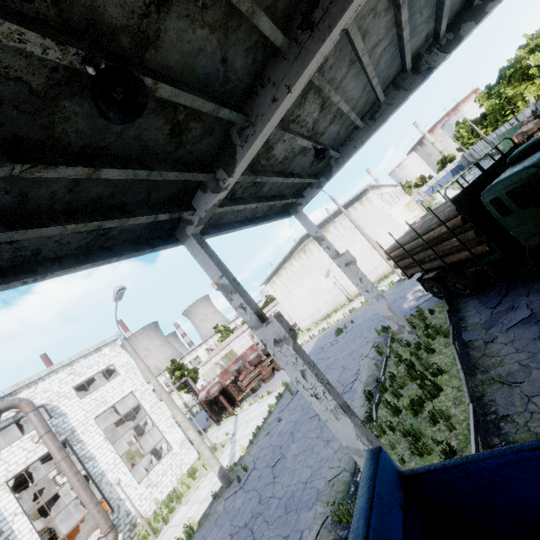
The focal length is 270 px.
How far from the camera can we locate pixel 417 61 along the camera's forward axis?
356 inches

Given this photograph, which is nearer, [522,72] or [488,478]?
[488,478]

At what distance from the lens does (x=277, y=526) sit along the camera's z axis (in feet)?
26.1

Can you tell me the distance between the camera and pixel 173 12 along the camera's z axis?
3070 mm

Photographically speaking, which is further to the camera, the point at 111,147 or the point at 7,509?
the point at 7,509

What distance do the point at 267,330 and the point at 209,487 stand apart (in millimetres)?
12924

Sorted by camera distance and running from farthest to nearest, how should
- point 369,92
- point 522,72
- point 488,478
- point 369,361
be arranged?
point 522,72 → point 369,361 → point 369,92 → point 488,478

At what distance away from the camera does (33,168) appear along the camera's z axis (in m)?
2.97

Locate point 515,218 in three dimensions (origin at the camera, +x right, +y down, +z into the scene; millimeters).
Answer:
(6910, -1434, 7586)

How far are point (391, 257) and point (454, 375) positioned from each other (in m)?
6.84

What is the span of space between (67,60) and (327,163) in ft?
33.0

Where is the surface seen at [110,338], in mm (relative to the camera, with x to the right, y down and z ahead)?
(-12490, 5400, 21203)

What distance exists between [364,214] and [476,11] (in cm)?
1898

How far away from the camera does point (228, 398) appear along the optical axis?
24266mm

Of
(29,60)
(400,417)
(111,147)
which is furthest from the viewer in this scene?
(400,417)

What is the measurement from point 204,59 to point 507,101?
191 feet

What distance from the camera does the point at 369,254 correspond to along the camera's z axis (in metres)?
27.5

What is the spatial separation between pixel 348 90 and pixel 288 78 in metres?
4.25

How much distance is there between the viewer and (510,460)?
211 cm

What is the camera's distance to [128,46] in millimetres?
3012

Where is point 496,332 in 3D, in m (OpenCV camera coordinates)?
(7.03, 1.95, 8.38)

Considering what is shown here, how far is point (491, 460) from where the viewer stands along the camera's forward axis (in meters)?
2.18
